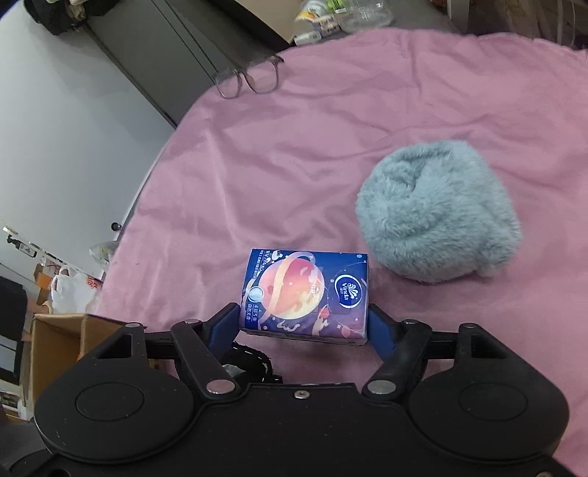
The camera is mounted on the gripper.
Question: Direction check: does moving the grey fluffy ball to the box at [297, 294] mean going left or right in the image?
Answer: Left.

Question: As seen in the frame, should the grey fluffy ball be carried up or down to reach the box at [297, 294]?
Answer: Down.

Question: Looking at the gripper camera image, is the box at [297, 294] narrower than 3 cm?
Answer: No.

